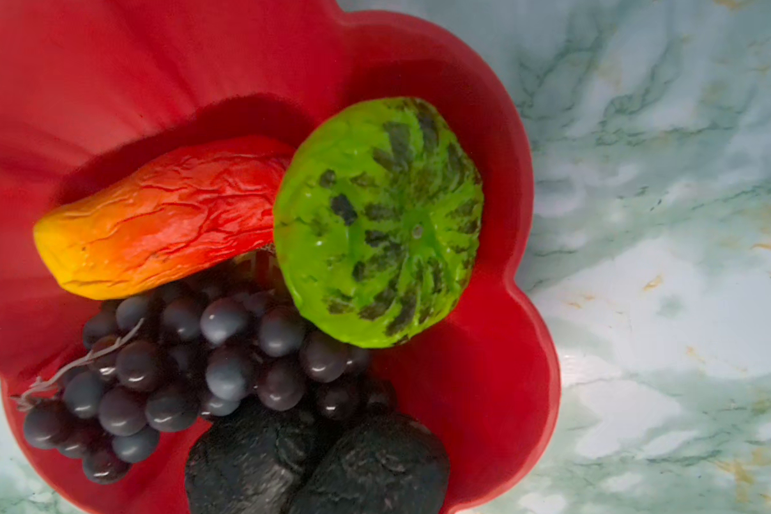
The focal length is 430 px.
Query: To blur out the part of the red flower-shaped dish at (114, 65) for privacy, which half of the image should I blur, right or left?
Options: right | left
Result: left
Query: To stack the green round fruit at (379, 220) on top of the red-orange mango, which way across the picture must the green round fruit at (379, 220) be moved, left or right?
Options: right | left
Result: left
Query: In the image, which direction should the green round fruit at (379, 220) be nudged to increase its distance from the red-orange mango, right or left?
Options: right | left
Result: right
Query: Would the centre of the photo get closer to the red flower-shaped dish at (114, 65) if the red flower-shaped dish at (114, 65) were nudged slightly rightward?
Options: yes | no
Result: yes
